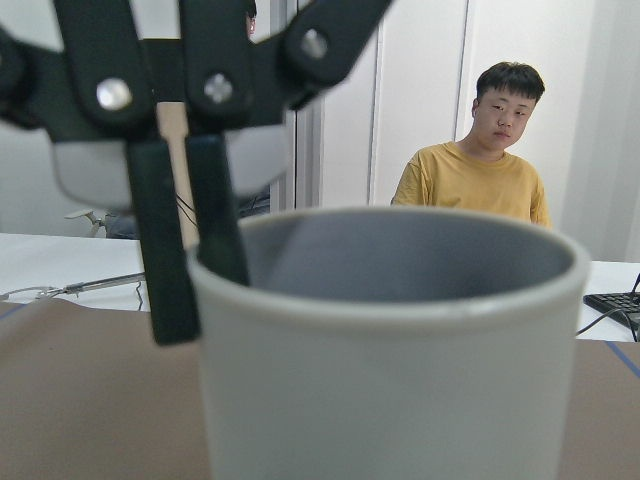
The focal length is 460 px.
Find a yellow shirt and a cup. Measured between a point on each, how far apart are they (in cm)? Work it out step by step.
Yellow shirt: pixel (441, 177), depth ≈ 156.7 cm
Cup: pixel (394, 345), depth ≈ 7.8 cm
Gap in the image plane ≈ 45.5 cm
Depth gap = 156.7 - 7.8 = 148.9 cm
Distance = sqrt(gap in the image plane^2 + depth gap^2) = sqrt(45.5^2 + 148.9^2) = 155.7 cm
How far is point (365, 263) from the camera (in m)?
0.155
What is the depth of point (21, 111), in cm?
9.5
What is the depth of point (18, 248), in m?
1.263
